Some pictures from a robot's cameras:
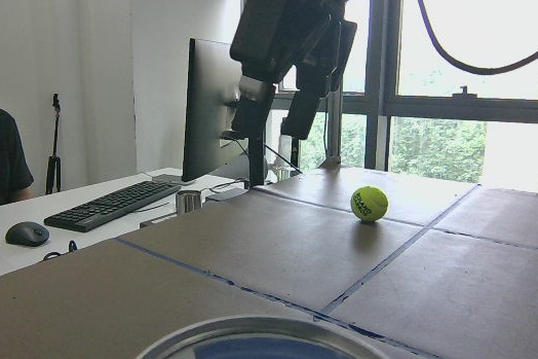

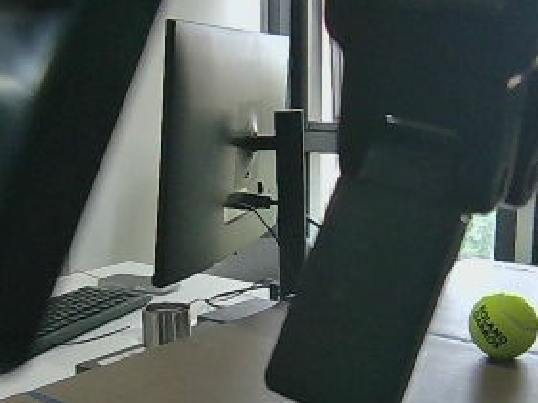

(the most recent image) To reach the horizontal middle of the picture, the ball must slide left.
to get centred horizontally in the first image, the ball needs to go left.
